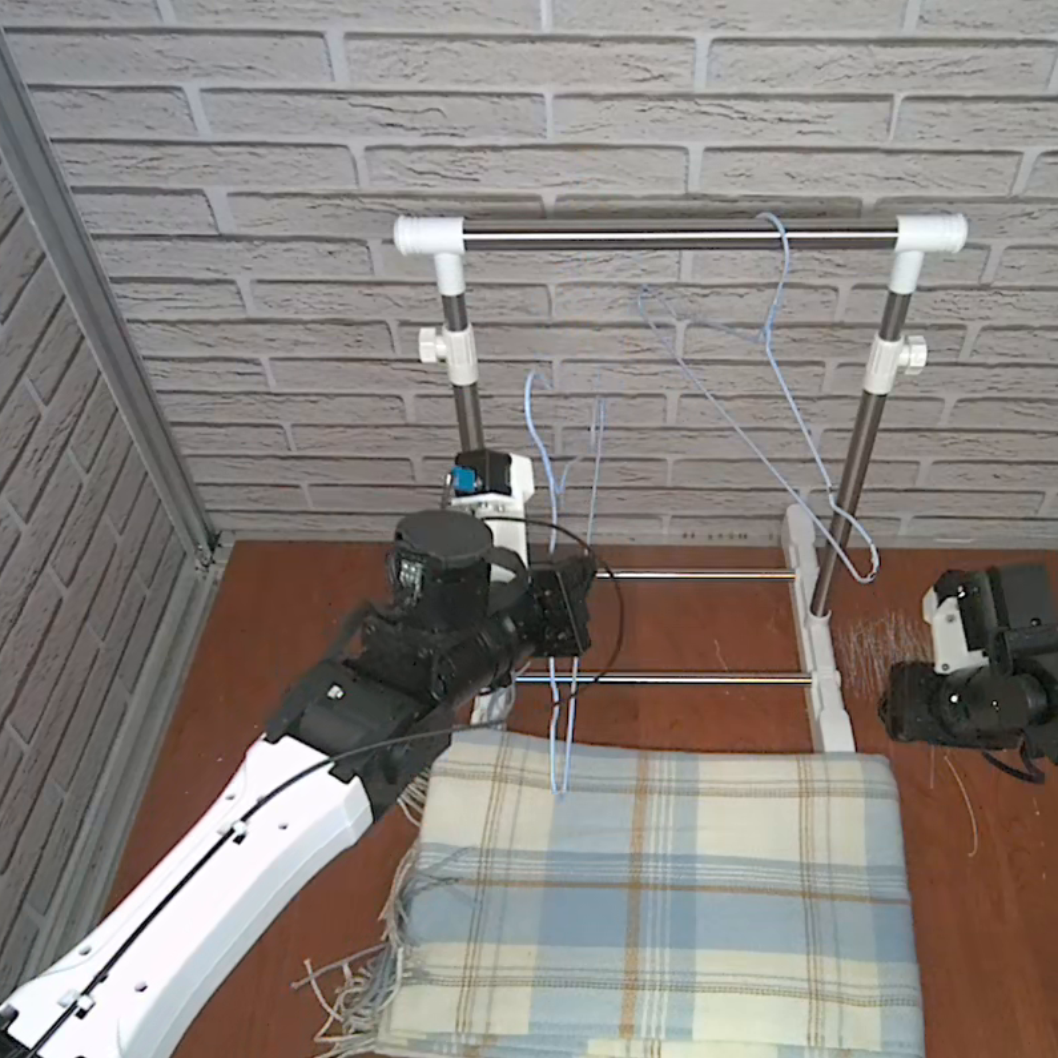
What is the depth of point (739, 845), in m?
0.924
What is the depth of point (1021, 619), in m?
0.678
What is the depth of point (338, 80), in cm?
84.5
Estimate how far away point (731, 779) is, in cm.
96.0
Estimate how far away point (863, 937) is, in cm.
86.9
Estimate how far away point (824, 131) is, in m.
0.875
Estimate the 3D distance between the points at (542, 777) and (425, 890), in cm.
15.7
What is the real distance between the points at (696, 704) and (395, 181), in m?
0.609
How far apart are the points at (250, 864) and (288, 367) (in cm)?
75.0
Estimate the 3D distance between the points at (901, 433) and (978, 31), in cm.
42.7
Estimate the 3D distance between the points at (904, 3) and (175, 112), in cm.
64.1
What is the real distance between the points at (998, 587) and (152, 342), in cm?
90.1
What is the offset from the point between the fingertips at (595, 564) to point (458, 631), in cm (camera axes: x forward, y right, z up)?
-17.6, -7.7, -5.2
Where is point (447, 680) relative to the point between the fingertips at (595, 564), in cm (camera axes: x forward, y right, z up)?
-16.1, -8.6, -8.1
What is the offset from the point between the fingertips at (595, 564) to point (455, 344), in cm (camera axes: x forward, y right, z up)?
6.8, -11.8, 19.0
